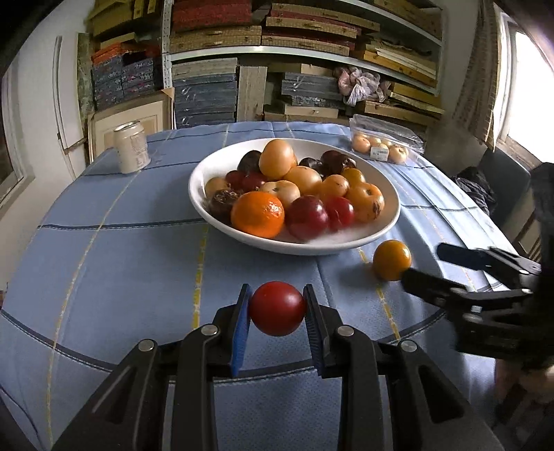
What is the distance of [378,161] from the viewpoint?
15.49 inches

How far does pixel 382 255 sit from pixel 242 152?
247 millimetres

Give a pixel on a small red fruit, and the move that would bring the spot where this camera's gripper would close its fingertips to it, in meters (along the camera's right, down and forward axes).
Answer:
(277,308), offset (0.000, 0.000, -0.032)

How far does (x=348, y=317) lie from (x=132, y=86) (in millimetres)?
1569

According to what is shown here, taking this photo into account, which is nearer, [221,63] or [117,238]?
[117,238]

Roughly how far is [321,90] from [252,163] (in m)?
1.173

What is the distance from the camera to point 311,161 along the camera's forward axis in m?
0.269

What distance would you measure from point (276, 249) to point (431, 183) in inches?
15.79

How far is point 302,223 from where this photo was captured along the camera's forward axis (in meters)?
0.178

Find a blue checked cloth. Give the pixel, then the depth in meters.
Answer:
(121, 260), 0.175 meters

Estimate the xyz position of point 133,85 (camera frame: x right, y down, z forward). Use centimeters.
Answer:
(-91.1, -95.0, 85.3)

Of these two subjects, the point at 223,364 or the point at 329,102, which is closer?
the point at 223,364

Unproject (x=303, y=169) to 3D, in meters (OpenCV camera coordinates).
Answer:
(0.028, -0.074, 0.230)

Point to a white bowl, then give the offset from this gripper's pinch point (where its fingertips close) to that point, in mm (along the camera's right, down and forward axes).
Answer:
[215,163], offset (-86, -134, 140)

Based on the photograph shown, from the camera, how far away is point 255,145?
317 millimetres

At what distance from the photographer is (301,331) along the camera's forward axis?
0.145 metres

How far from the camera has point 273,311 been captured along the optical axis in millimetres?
98

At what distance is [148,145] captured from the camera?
0.410 metres

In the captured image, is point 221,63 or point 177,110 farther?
point 177,110

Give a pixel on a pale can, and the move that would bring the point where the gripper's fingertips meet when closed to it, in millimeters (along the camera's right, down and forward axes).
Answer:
(132, 146), offset (-248, -187, 148)

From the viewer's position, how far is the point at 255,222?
16.5 centimetres

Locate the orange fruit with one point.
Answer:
(392,259)
